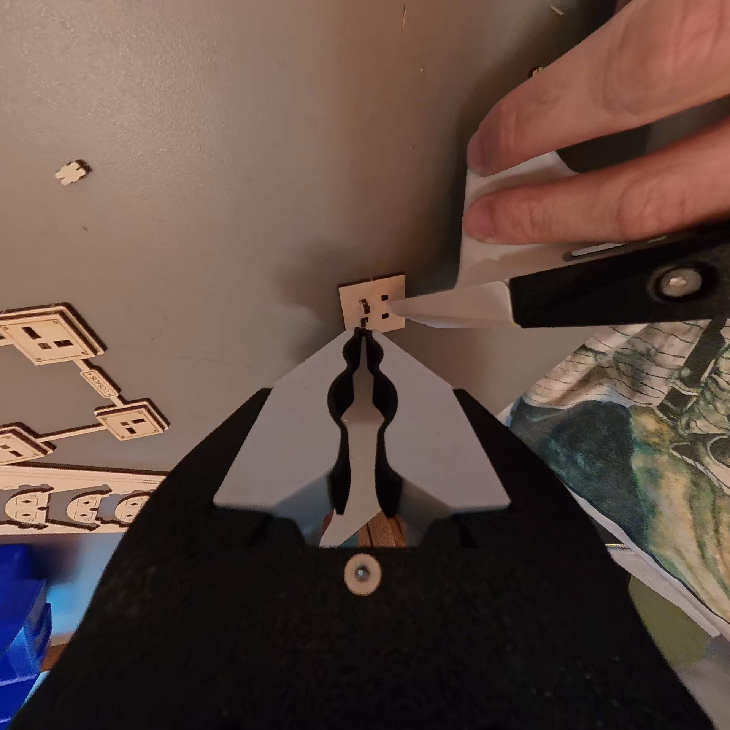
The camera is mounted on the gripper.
farthest of the spot at x=192, y=275 and the spot at x=408, y=346 - the spot at x=408, y=346
front-most of the spot at x=513, y=458, the spot at x=485, y=302 - the spot at x=513, y=458
Distance (the spot at x=289, y=148, the spot at x=485, y=302) - 8.3 cm
